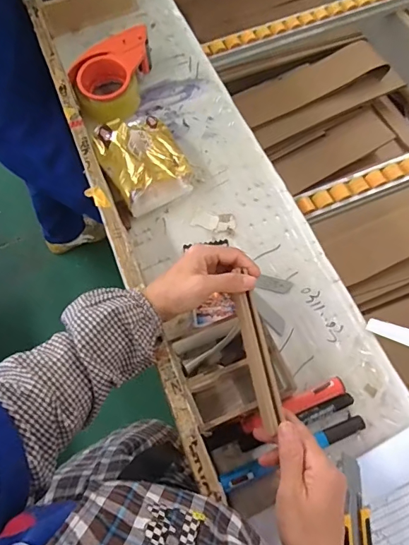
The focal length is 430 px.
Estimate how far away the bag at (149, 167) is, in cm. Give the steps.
Endpoints: (117, 121), (166, 204)
True size ≈ 14.0 cm
Size in pixels = √((166 − 117)² + (204 − 121)²) = 96 px
Depth = focal length × true size / size in pixels = 430 × 14.0 / 96 = 62.7 cm
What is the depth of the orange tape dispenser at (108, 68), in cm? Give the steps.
Endpoints: (110, 36), (110, 122)
True size ≈ 14.1 cm
Size in pixels = 122 − 36 = 86 px
Depth = focal length × true size / size in pixels = 430 × 14.1 / 86 = 70.5 cm
